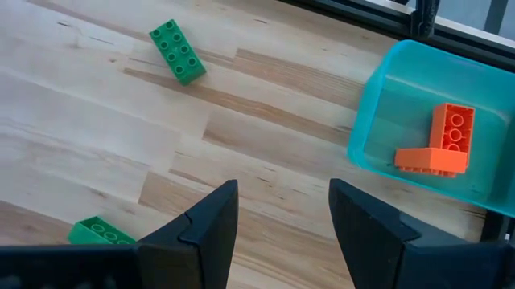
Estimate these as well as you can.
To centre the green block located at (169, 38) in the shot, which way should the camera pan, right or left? Left
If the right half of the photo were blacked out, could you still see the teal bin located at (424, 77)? No
